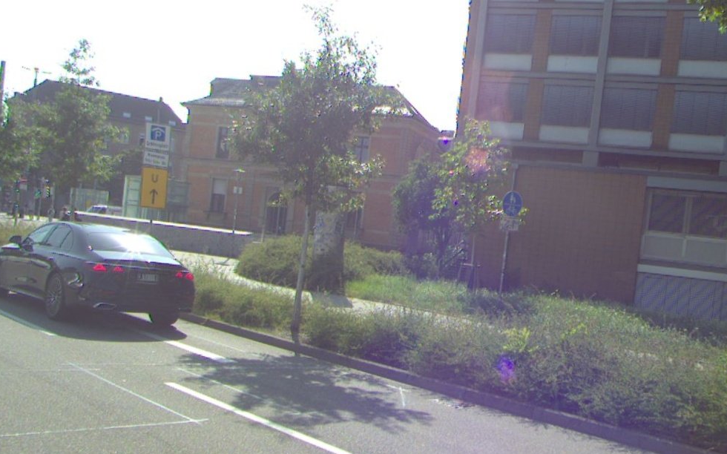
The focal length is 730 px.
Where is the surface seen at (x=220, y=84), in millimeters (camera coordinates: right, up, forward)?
(-11839, 11513, 65272)

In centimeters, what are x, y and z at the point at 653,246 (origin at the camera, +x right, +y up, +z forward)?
(1012, -64, 2451)

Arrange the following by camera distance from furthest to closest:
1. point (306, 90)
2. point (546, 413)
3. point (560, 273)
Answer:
1. point (560, 273)
2. point (306, 90)
3. point (546, 413)

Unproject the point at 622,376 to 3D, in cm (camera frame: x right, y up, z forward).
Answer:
(283, -157, 767)

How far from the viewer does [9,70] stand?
103 feet

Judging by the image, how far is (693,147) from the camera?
35.4 meters

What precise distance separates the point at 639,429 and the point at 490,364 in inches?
80.6

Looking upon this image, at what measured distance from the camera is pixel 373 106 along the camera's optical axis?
464 inches

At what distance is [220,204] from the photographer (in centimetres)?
6221

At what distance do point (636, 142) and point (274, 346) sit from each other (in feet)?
98.9

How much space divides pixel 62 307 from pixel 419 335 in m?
5.29

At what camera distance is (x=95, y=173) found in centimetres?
2192

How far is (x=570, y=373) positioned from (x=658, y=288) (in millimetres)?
17917

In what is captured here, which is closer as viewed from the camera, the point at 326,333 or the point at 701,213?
the point at 326,333

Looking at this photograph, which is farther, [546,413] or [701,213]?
[701,213]

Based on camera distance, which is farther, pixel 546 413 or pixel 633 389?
pixel 546 413

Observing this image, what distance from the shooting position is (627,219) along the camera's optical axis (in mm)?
24736

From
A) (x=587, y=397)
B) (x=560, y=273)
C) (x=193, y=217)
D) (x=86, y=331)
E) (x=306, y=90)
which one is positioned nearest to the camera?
(x=587, y=397)

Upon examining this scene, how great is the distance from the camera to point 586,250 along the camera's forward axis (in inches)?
999

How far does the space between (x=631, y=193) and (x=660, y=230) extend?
1578 millimetres

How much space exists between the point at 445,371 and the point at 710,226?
59.0ft

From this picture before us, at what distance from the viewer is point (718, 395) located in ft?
22.9

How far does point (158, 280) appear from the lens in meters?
11.2
